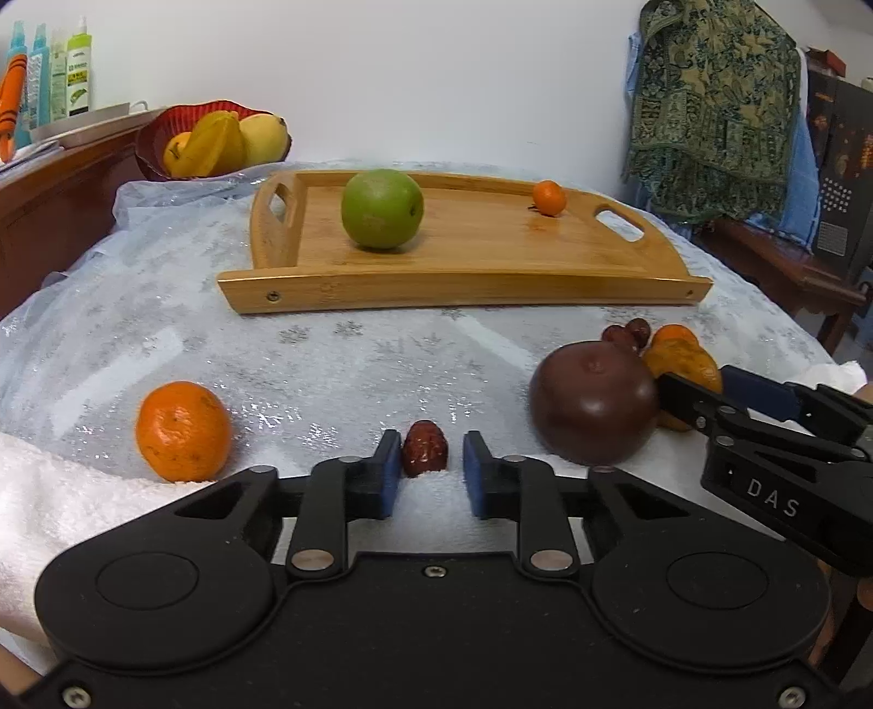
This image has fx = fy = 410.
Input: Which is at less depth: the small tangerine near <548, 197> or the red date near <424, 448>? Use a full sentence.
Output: Between the small tangerine near <548, 197> and the red date near <424, 448>, the lens is nearest to the red date.
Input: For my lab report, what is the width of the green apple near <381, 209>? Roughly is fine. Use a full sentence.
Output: The breadth of the green apple near <381, 209> is about 6 cm.
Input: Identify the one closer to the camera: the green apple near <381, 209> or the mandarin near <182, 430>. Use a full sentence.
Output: Weighing the green apple near <381, 209> against the mandarin near <182, 430> for camera distance, the nearer is the mandarin.
